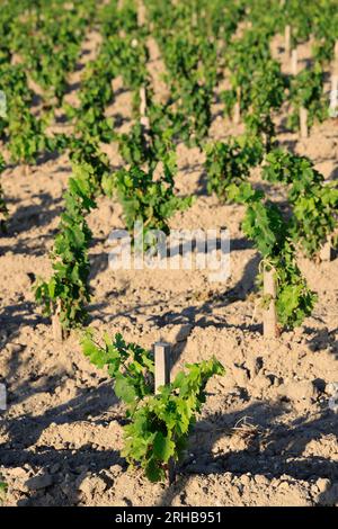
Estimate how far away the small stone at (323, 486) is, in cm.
745.7
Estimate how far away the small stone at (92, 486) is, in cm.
755.9
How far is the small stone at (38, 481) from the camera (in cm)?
764.5
